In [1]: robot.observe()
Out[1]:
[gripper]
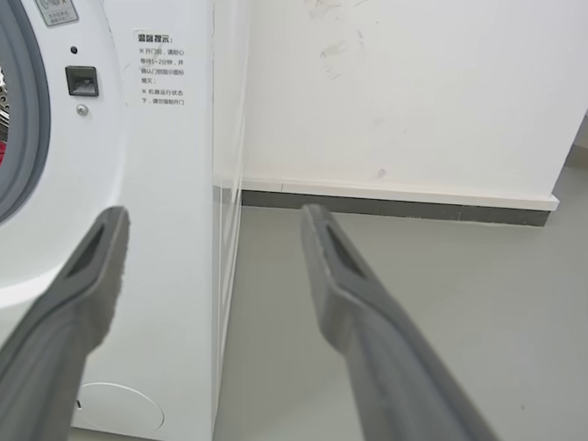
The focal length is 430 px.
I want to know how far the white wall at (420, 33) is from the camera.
84.8 cm
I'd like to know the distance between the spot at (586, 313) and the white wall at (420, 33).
58.2 cm
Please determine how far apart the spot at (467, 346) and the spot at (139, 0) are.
72.5 cm
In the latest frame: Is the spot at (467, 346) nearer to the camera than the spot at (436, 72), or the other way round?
the spot at (467, 346)
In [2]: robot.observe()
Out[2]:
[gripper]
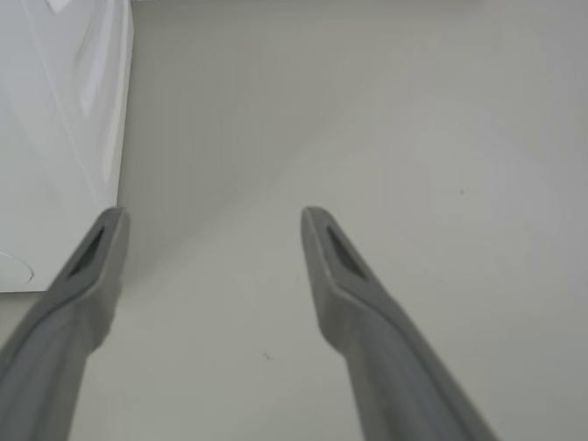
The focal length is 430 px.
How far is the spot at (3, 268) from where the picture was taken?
34.8 cm
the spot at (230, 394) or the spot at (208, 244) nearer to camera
the spot at (230, 394)
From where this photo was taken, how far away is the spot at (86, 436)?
36.7 cm
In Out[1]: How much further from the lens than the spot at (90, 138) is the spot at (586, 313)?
54.4 cm
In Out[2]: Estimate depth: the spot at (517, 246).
55.4 cm
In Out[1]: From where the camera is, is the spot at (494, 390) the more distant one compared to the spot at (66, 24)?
yes
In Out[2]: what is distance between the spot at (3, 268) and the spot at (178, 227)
20.0 cm
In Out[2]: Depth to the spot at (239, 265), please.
48.7 cm
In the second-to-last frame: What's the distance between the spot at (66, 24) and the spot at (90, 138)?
8.6 cm
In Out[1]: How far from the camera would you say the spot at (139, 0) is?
24.5 cm
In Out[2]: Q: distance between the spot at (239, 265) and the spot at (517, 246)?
32.4 cm
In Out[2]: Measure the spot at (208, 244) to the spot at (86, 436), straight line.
22.9 cm
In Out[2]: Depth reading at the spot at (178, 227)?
50.3 cm
